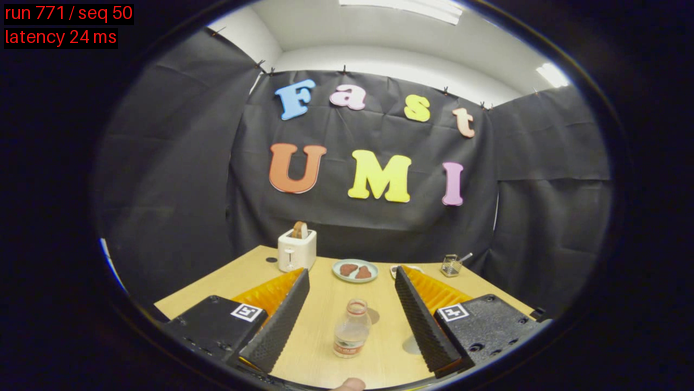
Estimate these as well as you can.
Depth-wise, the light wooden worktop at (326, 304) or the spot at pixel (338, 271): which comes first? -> the light wooden worktop at (326, 304)
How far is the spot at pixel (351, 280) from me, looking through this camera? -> approximately 61.4 centimeters
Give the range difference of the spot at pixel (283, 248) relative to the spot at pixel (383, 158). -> approximately -34.4 centimeters
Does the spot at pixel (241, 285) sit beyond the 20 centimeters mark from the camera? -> yes
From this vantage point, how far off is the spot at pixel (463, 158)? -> approximately 97.0 centimeters
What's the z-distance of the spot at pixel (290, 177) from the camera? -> approximately 90.8 centimeters
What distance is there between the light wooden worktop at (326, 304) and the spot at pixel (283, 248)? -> approximately 28.5 centimeters
